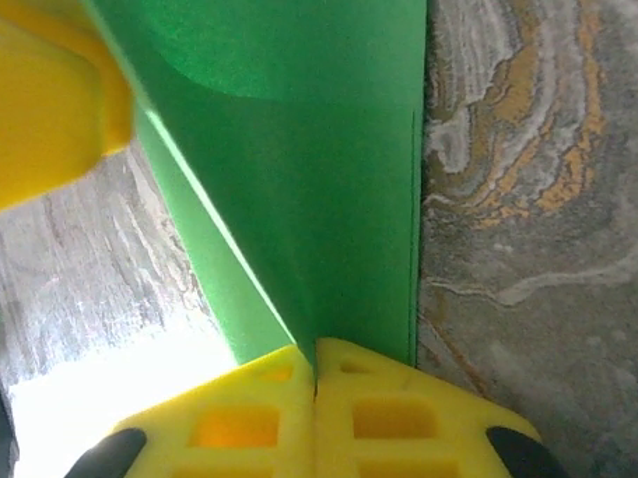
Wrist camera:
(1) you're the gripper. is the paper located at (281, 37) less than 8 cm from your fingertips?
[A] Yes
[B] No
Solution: A
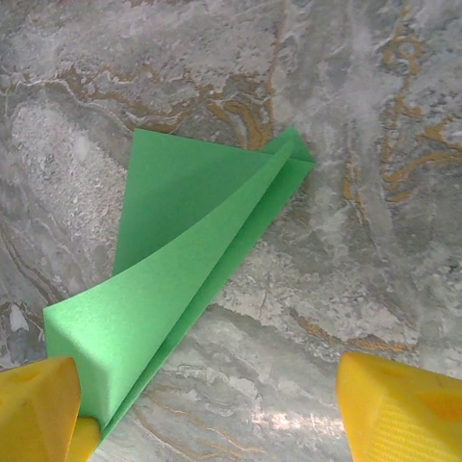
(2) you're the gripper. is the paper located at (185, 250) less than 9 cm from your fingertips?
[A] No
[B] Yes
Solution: B
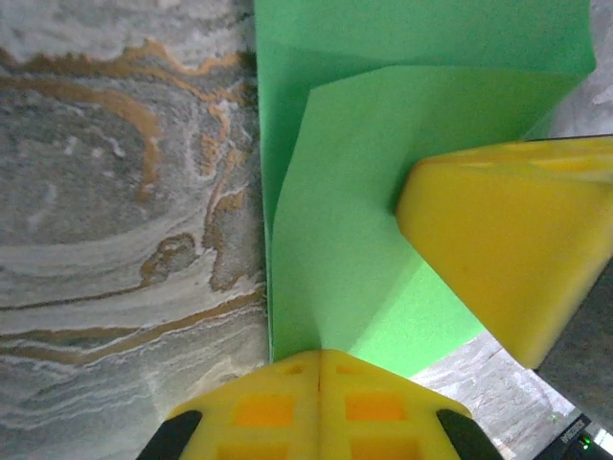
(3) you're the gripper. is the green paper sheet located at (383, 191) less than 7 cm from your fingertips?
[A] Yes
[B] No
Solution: A
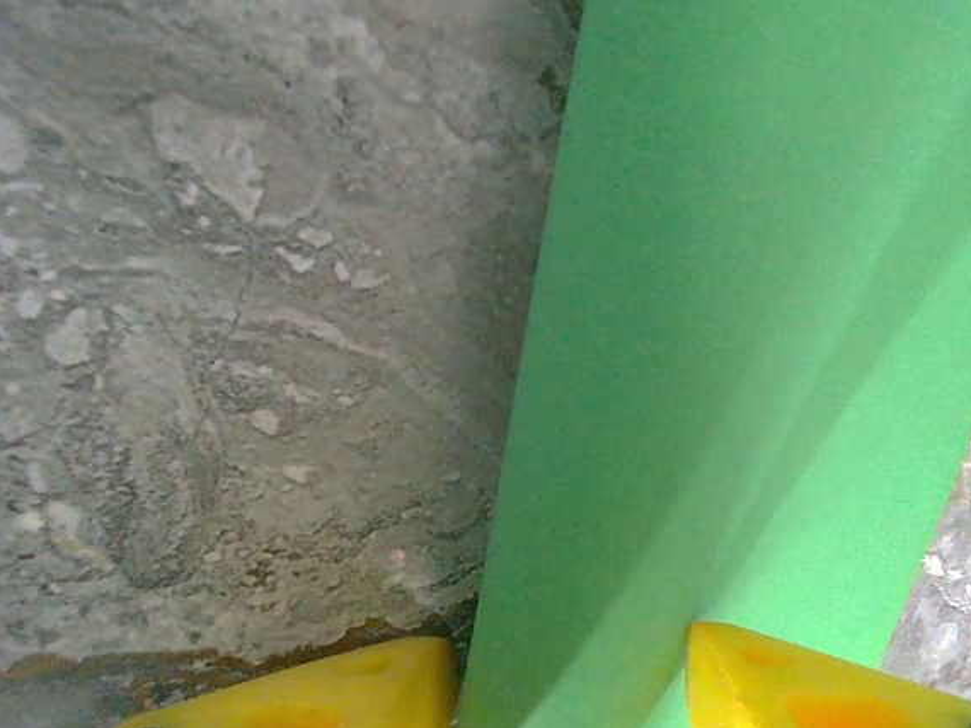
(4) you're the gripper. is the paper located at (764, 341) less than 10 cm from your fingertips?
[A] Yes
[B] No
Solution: A
